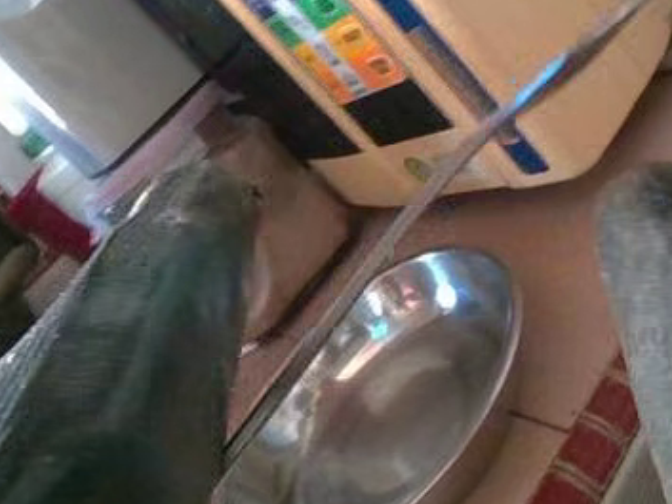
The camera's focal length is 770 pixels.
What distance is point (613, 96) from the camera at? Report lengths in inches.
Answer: I'd say 13.3 in.
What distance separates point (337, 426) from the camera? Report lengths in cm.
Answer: Around 37.3 cm.
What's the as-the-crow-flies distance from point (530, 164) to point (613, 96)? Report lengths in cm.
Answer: I'd say 5.0 cm.
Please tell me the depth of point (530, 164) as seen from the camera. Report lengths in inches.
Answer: The depth is 13.6 in.
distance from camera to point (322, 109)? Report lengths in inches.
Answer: Point (322, 109) sits about 16.8 in away.
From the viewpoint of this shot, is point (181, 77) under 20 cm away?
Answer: no
